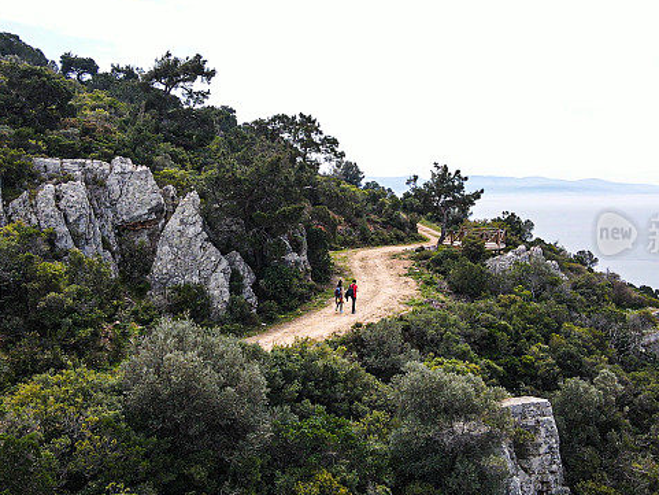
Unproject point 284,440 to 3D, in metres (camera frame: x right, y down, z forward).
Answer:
(-1.23, 5.41, 12.82)

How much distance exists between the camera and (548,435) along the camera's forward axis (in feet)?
51.3

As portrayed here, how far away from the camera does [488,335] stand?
22.0 meters

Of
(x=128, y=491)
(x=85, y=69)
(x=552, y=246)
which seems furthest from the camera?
(x=85, y=69)

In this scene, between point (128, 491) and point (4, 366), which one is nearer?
point (128, 491)

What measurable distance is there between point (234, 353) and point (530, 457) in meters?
10.8

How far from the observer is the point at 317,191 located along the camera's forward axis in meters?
39.1

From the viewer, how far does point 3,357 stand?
15.8 metres

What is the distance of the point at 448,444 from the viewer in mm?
12632

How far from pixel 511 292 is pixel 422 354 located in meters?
11.5

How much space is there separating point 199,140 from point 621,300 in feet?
125

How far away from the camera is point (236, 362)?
42.6 ft

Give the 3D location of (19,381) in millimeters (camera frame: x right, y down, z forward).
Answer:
(-10100, 4372, 15352)

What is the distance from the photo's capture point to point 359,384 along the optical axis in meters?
16.6

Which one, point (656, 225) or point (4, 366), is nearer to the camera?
point (4, 366)

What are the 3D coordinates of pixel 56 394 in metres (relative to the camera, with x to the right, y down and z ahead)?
(-7.08, 3.80, 12.18)

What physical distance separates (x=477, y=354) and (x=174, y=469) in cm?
1487

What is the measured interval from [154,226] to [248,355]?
12.0m

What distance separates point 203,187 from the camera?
2569 cm

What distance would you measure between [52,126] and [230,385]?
26.8m

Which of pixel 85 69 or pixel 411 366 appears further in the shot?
pixel 85 69

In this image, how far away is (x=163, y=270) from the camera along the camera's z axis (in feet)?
72.5

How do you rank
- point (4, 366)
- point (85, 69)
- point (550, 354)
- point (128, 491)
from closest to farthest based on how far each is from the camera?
point (128, 491) → point (4, 366) → point (550, 354) → point (85, 69)
